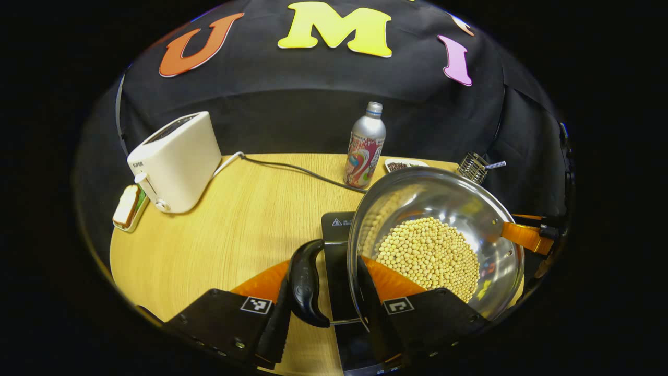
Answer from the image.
[request] How wide does the drink bottle measure?
[reply] Around 5.9 cm across.
[request] Distance, the steel pot at x=469, y=208 to the drink bottle at x=366, y=145?
[reply] ~21.2 cm
[request] Nearer to camera: the drink bottle, or the black induction cooktop?
[reply] Pretty sure it's the black induction cooktop.
